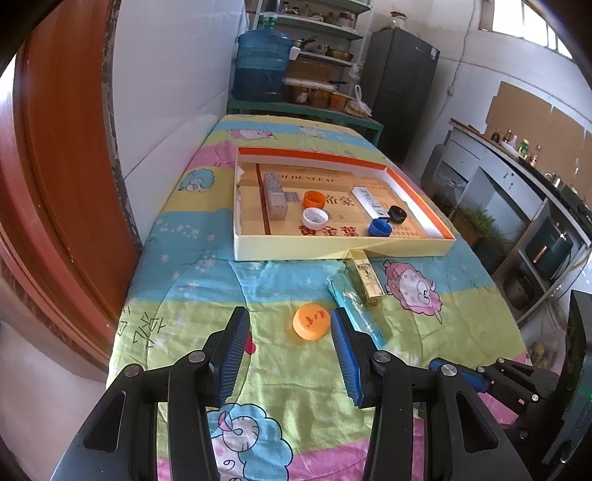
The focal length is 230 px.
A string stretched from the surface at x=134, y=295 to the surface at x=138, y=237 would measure 6.7 centimeters.
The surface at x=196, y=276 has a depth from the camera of 19.6 centimeters.
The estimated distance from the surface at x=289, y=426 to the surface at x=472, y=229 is 147.2 centimeters.
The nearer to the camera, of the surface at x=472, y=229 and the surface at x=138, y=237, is the surface at x=138, y=237.
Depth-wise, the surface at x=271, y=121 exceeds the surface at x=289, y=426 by 52.8 centimeters.
